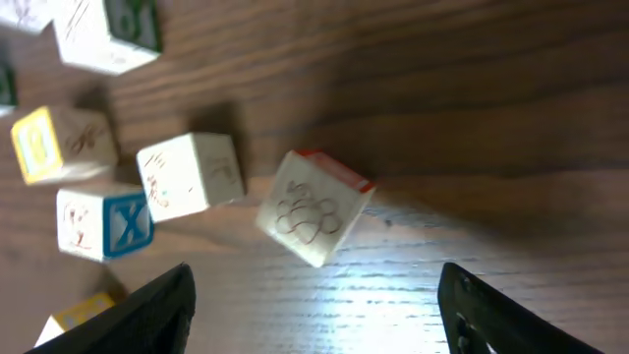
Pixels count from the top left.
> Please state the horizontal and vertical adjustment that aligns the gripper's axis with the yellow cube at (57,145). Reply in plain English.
The alignment correction needed for the yellow cube at (57,145) in the gripper frame is 12 cm to the left and 2 cm up.
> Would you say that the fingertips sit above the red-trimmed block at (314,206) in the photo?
No.
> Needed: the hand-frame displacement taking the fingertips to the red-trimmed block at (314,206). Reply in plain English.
Getting the fingertips onto the red-trimmed block at (314,206) requires moving 0 cm to the right, 2 cm up and 2 cm forward.
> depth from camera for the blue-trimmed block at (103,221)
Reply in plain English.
From where the picture was taken, the blue-trimmed block at (103,221) is about 14 cm away.
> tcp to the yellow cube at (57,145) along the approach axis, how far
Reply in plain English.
Ignoring sideways offset, the yellow cube at (57,145) is ahead of the fingertips along the gripper's axis by 7 cm.
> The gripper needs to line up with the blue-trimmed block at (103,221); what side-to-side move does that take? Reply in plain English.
Centering the tool tip on the blue-trimmed block at (103,221) calls for a sideways translation of 9 cm to the left.
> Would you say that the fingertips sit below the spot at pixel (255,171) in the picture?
Yes.
